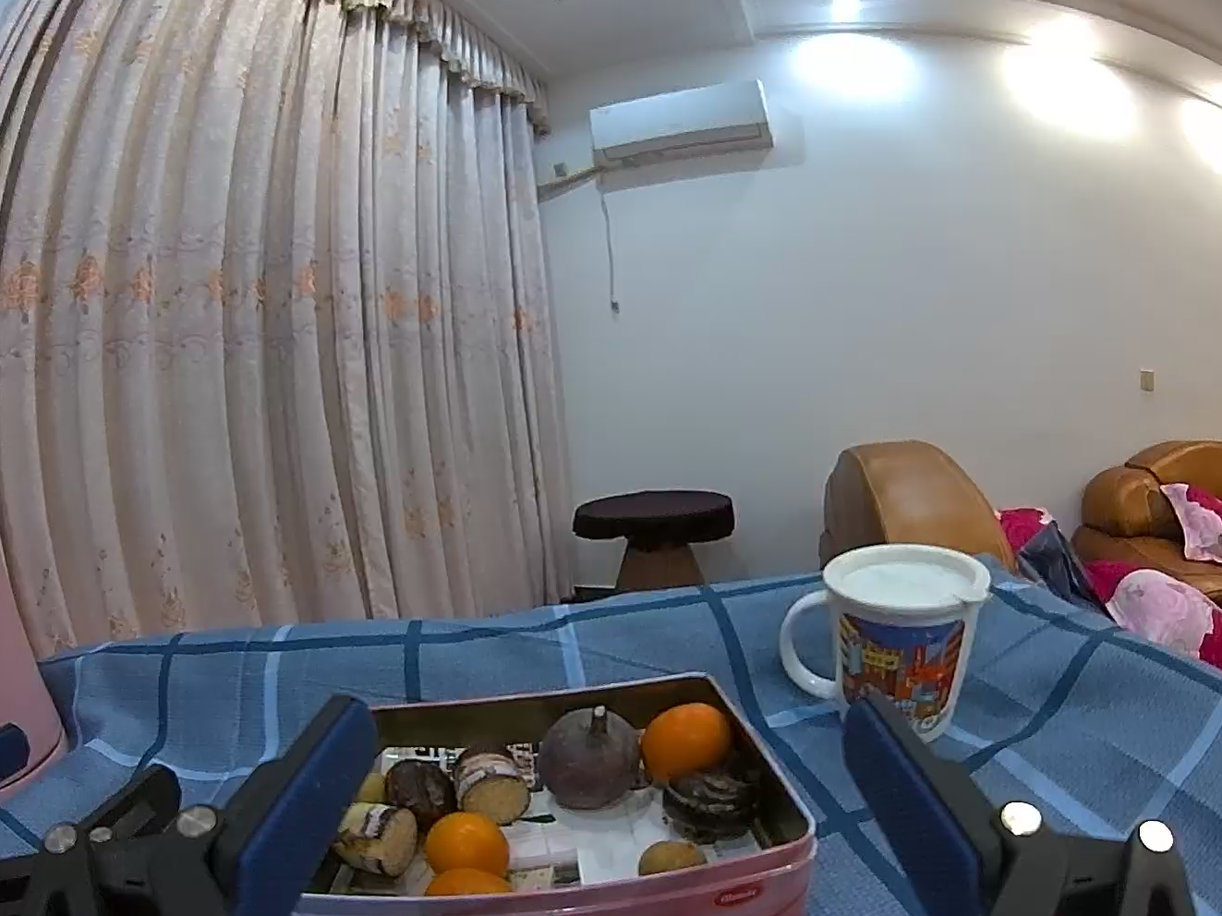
Query: Which has less clearance from the photo's bottom edge, the small brown fruit at (671, 855) or the white lidded mug?
Result: the small brown fruit
Query: If the image were rotated 90 degrees clockwise, would the white lidded mug be above or below the dark purple round fruit at (590, 758)?
Result: below
Query: To keep a tool well away from the white lidded mug, on which side of the small brown fruit at (671, 855) should it wait, right or left in the image?
Result: left
Query: If a banner gradually covered the image from the bottom up, which of the small brown fruit at (671, 855) or the white lidded mug would be hidden first?
Result: the small brown fruit
